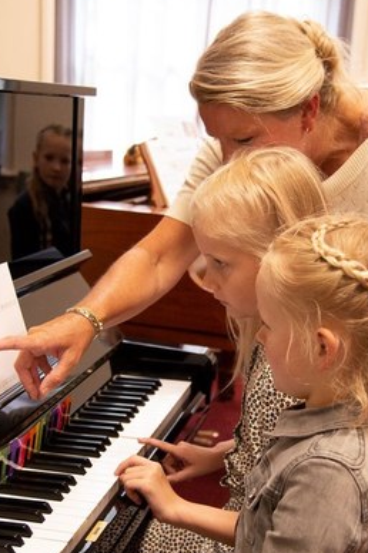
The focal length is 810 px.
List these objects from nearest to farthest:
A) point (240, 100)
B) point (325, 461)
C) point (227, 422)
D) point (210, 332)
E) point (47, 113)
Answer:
point (325, 461) → point (240, 100) → point (47, 113) → point (210, 332) → point (227, 422)

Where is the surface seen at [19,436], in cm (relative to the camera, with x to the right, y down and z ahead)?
(-28, 28, 140)

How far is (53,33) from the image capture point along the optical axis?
4.67 meters

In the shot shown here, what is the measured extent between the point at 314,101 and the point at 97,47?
3.34 m

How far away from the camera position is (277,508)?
3.23ft

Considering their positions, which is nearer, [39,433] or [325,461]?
[325,461]

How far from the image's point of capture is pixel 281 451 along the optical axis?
3.51 feet

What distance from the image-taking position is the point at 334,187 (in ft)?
5.36

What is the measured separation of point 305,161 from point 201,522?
635 millimetres

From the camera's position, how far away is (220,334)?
2.78 metres

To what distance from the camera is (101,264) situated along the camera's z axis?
2804mm

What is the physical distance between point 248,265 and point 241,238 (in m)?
0.05

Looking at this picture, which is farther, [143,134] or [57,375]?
[143,134]

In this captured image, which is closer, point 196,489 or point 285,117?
point 285,117

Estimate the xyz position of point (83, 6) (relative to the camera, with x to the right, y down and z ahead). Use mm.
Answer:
(-548, -1477, 4623)

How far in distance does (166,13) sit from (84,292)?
3050 millimetres

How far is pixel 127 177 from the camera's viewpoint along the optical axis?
126 inches

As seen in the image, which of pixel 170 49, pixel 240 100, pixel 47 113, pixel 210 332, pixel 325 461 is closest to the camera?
pixel 325 461

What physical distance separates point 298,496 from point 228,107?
2.49 feet

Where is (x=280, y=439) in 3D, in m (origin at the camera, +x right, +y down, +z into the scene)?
(0.13, 0.22, 1.09)

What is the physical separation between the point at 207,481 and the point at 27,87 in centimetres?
191

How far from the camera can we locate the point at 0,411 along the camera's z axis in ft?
4.51

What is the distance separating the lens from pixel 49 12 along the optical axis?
4.64 metres
